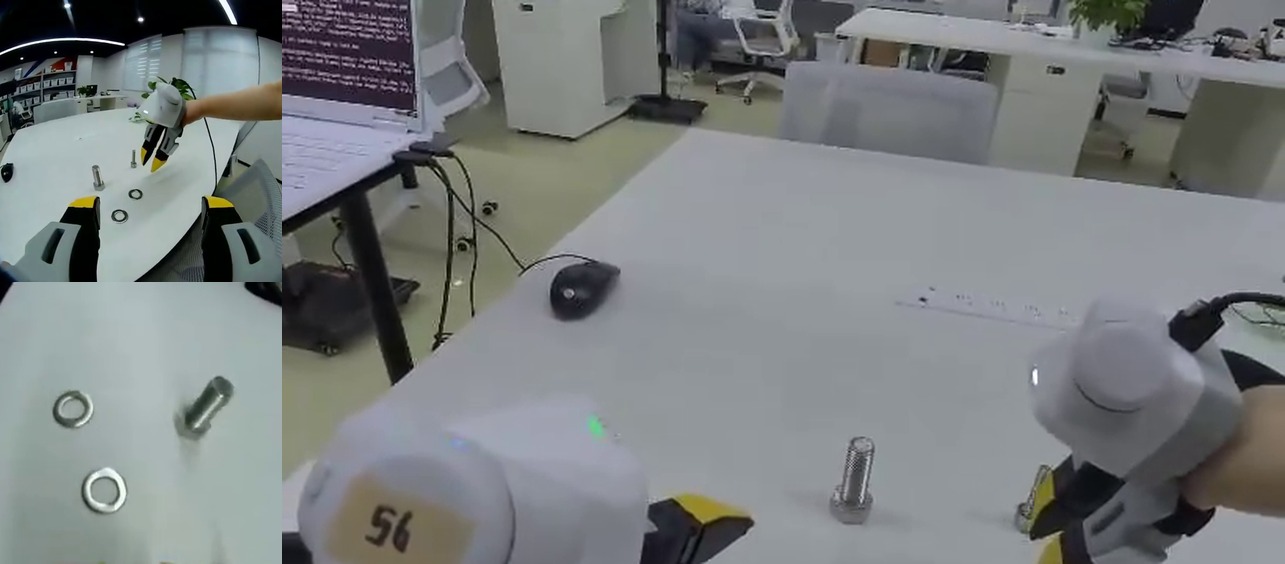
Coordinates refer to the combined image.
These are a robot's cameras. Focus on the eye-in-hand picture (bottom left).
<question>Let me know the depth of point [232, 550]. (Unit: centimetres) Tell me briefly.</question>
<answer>The depth is 16.8 cm.</answer>
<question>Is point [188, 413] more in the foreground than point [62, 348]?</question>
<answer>Yes</answer>
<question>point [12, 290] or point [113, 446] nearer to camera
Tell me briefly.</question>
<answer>Pretty sure it's point [113, 446].</answer>
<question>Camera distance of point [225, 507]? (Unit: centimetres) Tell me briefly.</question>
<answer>The depth is 18.4 cm.</answer>
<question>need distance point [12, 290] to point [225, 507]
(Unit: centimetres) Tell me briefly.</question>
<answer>It comes to 39.2 cm.</answer>
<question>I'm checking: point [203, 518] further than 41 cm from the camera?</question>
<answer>No</answer>
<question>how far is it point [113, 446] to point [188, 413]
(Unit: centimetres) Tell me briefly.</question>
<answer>It's about 7.0 cm.</answer>
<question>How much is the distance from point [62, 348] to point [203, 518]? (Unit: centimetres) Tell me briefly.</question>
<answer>Around 21.4 cm, point to point.</answer>
